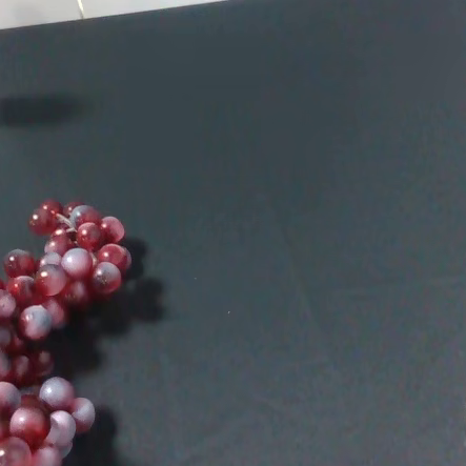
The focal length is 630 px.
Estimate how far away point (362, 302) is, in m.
0.429
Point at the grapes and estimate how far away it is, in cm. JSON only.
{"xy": [31, 333], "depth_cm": 37.6}
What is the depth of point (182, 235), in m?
0.480
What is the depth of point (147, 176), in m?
0.526
